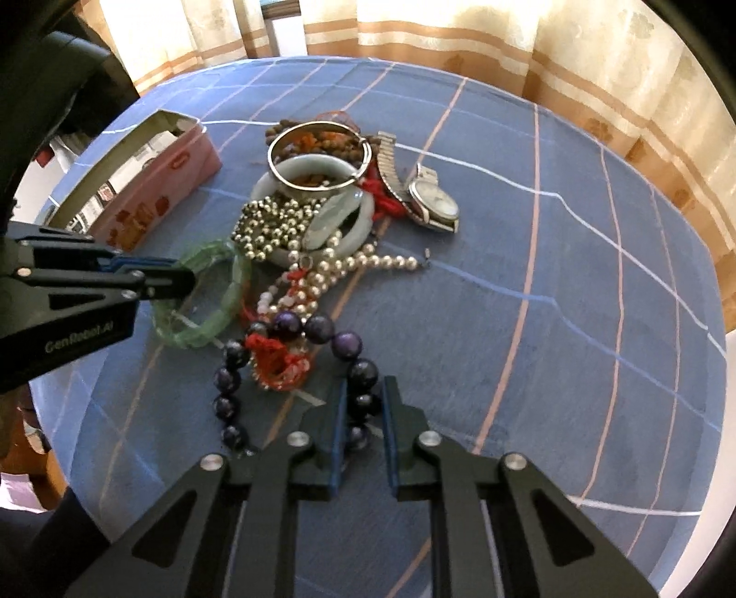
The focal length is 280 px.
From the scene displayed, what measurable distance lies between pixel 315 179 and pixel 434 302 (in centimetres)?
9.9

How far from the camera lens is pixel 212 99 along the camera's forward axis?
0.844 feet

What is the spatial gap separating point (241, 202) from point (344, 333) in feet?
0.41

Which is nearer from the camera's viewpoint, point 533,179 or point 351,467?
point 351,467

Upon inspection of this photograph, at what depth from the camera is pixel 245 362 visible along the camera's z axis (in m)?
0.12

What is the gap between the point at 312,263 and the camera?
132 mm

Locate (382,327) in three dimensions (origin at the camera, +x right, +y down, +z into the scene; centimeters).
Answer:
(1.1, 0.7, 13.6)

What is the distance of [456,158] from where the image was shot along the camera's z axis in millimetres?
178

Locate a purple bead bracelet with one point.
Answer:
(318, 327)

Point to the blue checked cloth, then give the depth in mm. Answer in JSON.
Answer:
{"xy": [575, 285], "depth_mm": 138}

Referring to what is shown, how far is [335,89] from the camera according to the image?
0.755ft

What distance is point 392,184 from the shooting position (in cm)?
16.6

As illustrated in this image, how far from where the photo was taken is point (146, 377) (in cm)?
13.2

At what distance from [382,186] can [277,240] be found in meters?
0.07

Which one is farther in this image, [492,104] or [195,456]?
[492,104]

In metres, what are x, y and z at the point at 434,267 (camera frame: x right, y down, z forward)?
(0.040, -0.025, 0.147)

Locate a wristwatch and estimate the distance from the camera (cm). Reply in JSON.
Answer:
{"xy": [434, 199], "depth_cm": 15.1}

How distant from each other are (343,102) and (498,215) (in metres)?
0.19

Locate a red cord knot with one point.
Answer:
(276, 358)

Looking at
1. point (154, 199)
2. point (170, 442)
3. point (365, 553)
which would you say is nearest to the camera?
point (365, 553)

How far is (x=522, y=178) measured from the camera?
0.17 m
